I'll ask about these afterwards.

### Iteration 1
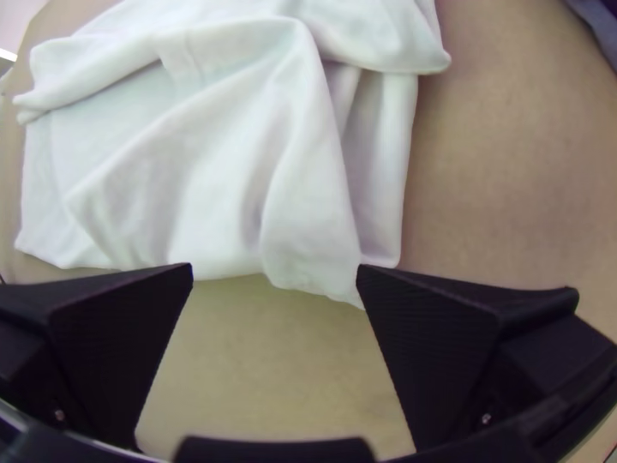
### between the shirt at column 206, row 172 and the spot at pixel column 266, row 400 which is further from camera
The spot at pixel column 266, row 400

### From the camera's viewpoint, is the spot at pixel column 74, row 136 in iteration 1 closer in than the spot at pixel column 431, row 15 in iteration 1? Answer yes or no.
No

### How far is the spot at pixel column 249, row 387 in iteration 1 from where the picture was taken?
0.200 m


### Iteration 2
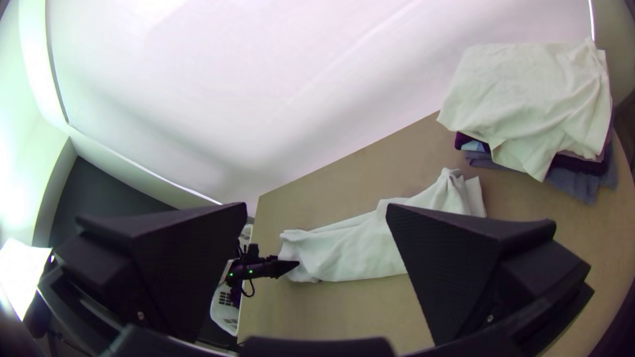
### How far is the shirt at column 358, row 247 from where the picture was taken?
0.458 m

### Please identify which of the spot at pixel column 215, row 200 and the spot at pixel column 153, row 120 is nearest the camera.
The spot at pixel column 153, row 120

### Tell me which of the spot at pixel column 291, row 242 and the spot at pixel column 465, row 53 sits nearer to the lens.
The spot at pixel column 465, row 53

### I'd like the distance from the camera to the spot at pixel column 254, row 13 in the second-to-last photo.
0.134 m

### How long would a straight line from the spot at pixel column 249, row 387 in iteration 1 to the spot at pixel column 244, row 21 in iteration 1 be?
0.251 m

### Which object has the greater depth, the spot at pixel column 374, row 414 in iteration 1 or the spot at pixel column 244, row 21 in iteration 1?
The spot at pixel column 374, row 414 in iteration 1

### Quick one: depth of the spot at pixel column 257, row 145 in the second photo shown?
0.749 m

